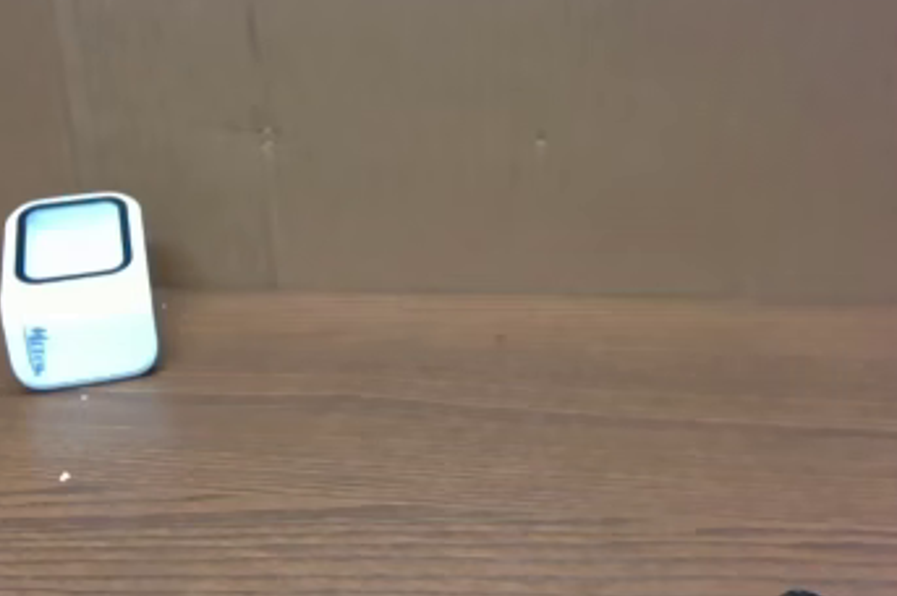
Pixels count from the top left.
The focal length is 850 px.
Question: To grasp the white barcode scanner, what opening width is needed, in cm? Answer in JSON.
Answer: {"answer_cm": 8.8}

